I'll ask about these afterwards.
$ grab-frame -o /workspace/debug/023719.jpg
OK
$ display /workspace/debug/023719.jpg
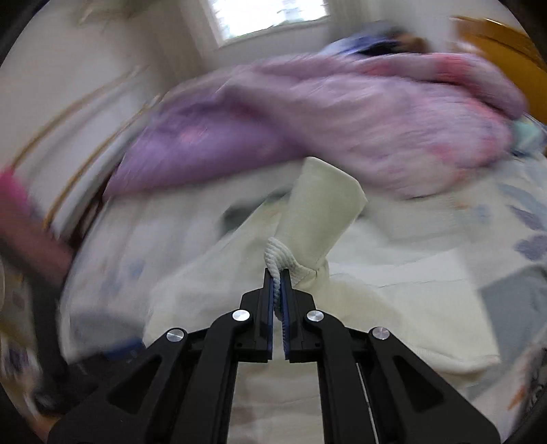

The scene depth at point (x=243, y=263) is 37 cm.
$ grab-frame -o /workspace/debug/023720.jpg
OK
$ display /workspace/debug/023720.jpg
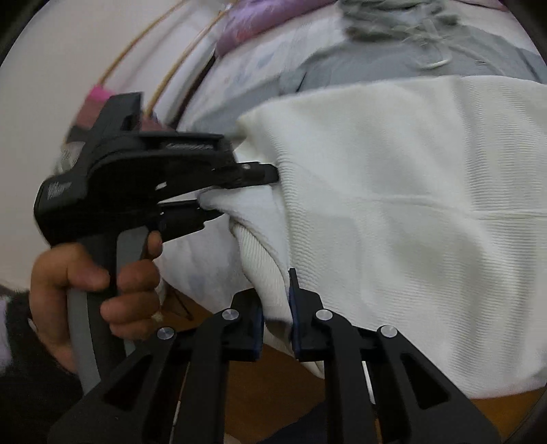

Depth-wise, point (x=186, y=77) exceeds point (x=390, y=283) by 139 cm.
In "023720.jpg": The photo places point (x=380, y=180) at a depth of 16 cm.
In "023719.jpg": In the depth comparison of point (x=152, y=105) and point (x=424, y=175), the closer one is point (x=424, y=175).
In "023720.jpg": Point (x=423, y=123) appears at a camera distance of 16 cm.
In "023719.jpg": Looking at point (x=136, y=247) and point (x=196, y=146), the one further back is point (x=196, y=146).
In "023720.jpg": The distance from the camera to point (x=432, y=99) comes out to 16 cm.
